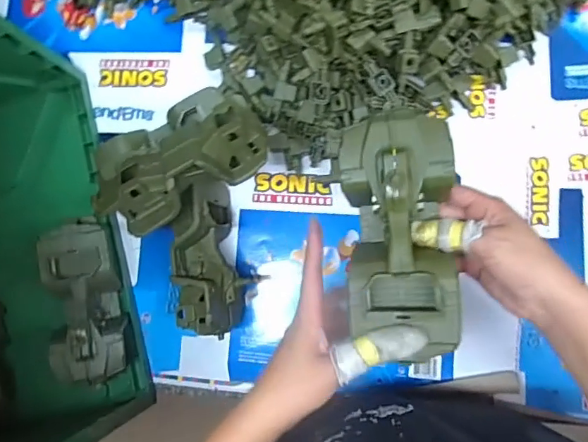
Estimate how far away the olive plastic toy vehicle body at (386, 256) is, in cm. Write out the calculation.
Opposite edges: (390, 113), (411, 362)
Actual span ≈ 18.1 cm
Span in pixels = √((411 − 390)² + (362 − 113)²) = 250 px
Focal length ≈ 470 px
Distance = focal length × actual span ÷ span in pixels = 470 × 18.1 ÷ 250 = 34.0 cm
